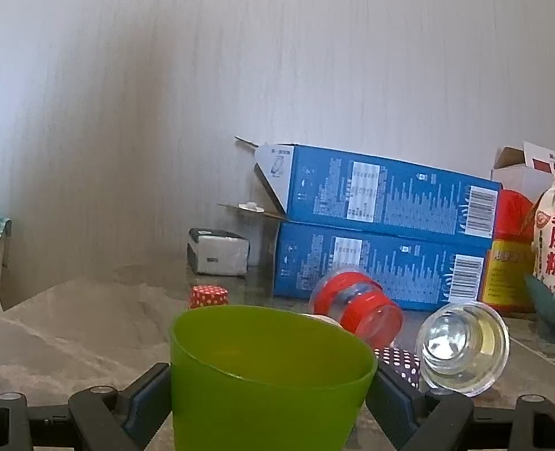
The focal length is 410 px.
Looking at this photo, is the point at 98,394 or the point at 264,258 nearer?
the point at 98,394

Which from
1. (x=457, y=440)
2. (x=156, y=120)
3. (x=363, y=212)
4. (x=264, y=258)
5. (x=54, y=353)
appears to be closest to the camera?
(x=457, y=440)

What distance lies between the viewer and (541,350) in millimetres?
409

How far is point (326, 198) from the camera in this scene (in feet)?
1.816

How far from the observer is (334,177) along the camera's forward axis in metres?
0.551

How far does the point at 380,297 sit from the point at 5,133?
846 millimetres

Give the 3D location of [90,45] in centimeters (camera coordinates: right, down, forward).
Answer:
(-38.9, -39.1, 77.4)

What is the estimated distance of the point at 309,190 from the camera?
0.551 m

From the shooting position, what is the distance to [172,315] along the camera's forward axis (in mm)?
429

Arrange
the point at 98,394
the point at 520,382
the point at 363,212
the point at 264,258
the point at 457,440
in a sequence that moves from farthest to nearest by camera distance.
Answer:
1. the point at 264,258
2. the point at 363,212
3. the point at 520,382
4. the point at 98,394
5. the point at 457,440

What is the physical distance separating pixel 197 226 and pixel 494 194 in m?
0.541

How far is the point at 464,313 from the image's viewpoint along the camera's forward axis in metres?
0.303

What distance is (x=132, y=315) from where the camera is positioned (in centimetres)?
41.4

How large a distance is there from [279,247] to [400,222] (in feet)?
0.559

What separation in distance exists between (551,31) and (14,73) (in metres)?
1.291

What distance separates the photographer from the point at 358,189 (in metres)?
0.555

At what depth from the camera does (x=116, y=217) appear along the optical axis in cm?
80.2

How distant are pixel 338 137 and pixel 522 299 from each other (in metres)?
0.461

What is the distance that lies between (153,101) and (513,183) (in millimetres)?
742

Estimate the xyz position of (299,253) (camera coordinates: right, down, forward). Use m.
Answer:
(0.030, 0.038, 0.565)

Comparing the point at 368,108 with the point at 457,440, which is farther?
the point at 368,108

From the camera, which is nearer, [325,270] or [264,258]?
[325,270]

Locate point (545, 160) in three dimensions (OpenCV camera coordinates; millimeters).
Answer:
(551, -147, 735)
